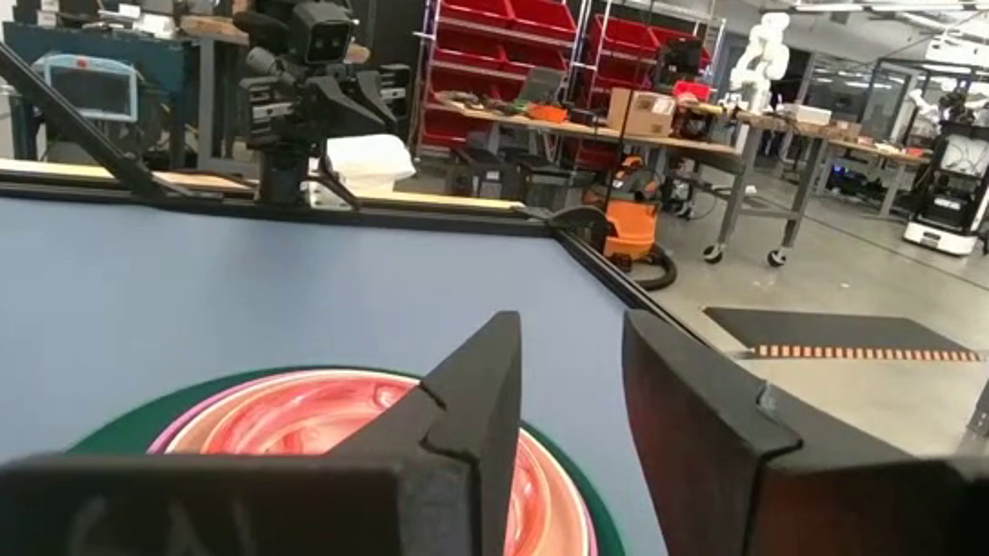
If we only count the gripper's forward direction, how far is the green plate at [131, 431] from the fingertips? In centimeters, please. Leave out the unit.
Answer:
12.8
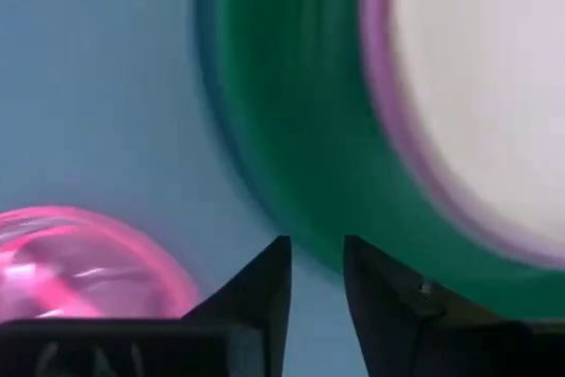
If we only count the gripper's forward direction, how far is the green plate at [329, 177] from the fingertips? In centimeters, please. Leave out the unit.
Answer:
6.3
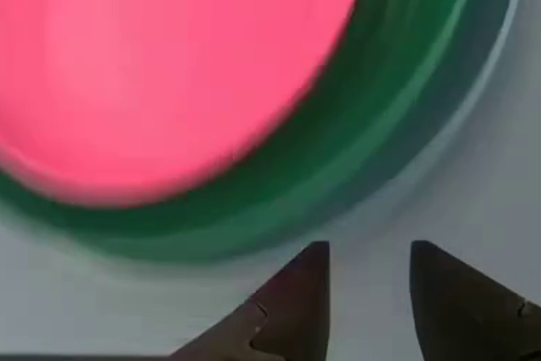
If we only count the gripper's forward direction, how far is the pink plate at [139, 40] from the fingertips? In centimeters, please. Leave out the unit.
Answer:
9.9
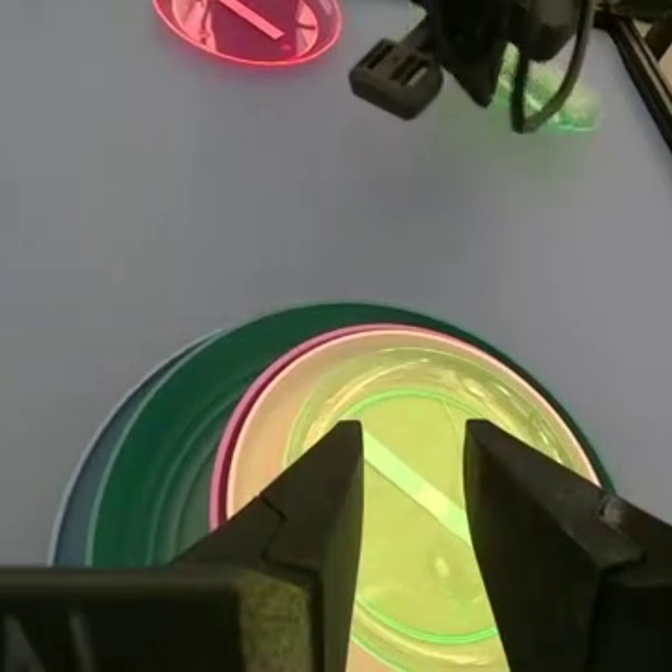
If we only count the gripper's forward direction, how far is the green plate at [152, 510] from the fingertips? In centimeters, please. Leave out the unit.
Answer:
11.9
